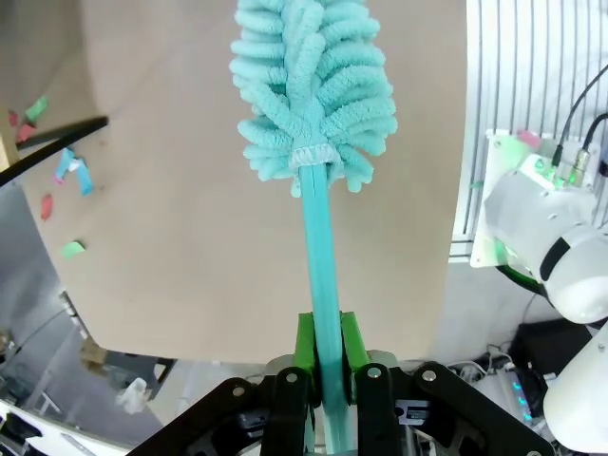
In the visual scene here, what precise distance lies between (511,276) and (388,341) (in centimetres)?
24.9

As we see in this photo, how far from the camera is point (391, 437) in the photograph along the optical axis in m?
0.071

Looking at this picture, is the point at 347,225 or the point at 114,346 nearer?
the point at 347,225

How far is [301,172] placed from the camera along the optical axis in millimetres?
111

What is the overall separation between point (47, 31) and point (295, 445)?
0.476 m

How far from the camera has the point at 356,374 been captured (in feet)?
0.331

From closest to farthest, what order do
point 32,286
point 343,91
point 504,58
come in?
point 343,91 < point 504,58 < point 32,286

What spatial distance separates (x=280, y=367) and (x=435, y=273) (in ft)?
1.173

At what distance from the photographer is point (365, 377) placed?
0.098m

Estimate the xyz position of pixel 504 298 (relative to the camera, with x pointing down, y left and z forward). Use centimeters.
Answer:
(33.2, -101.0, 155.2)

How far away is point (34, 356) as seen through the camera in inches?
85.52

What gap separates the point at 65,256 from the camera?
0.446 metres

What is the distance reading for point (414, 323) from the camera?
474mm

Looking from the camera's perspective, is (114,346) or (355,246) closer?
(355,246)

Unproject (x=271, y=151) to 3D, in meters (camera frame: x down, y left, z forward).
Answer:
(-0.030, 0.013, 0.121)

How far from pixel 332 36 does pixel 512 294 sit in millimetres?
1809

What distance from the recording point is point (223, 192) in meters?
0.380

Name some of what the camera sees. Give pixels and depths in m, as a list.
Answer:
- duster (313, 85): 0.107 m
